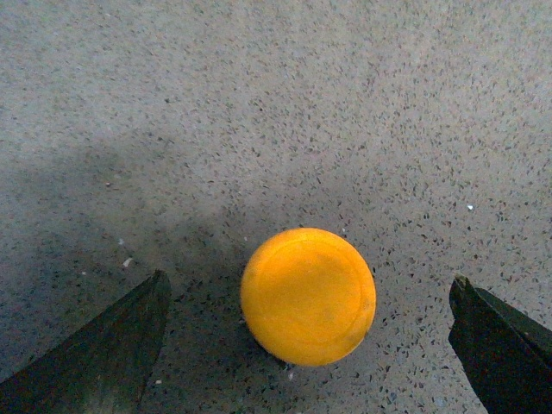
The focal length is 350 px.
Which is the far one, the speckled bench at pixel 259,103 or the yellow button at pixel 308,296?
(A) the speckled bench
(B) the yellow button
(A)

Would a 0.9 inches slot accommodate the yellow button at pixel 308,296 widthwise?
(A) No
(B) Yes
(A)

